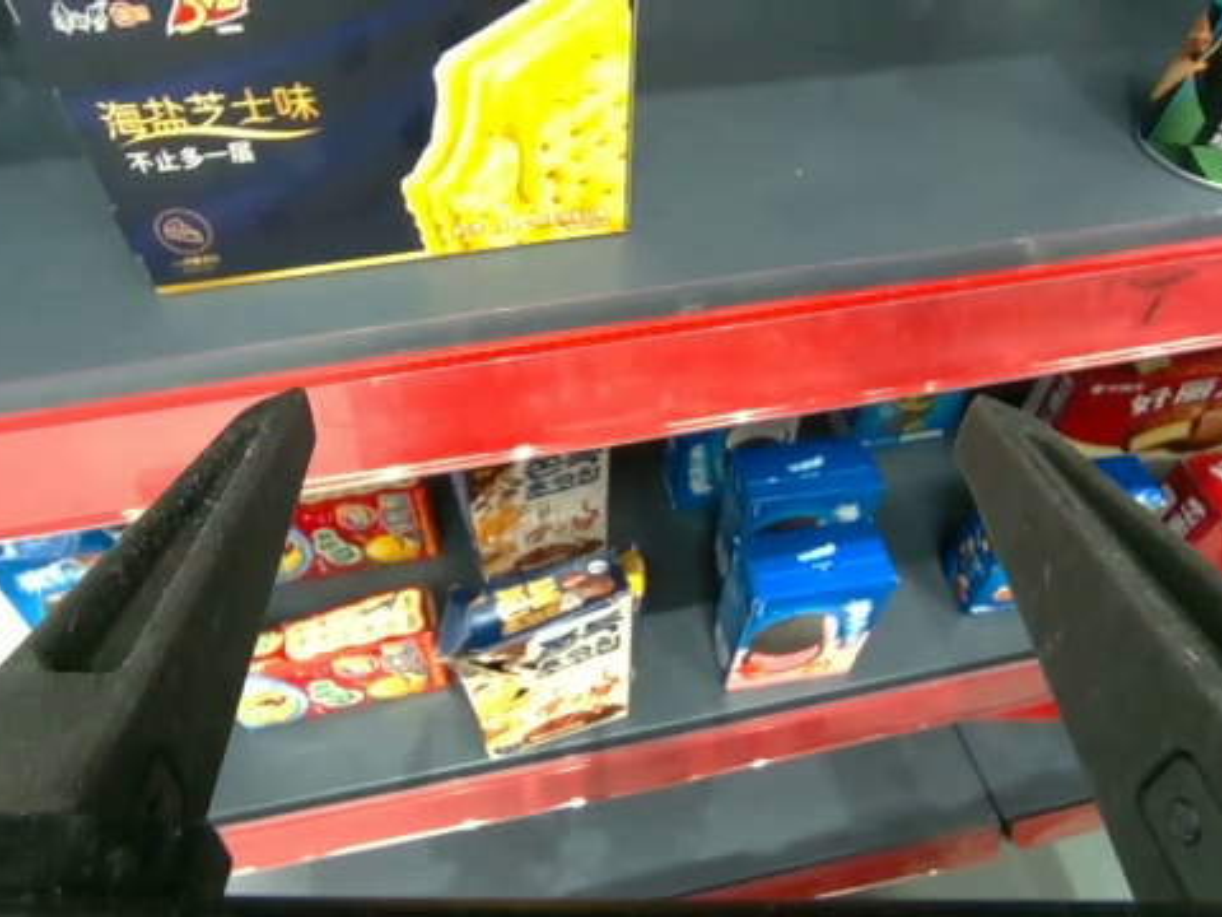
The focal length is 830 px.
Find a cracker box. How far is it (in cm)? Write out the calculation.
Location: (367, 141)
Opposite edges: (85, 146), (630, 146)
Size in the image = 630 - 85 = 545 px
True size ≈ 16.0 cm
Depth = focal length × true size / size in the image = 830 × 16.0 / 545 = 24.4 cm
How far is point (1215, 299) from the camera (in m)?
0.289
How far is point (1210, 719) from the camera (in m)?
0.075
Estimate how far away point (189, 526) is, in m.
0.095
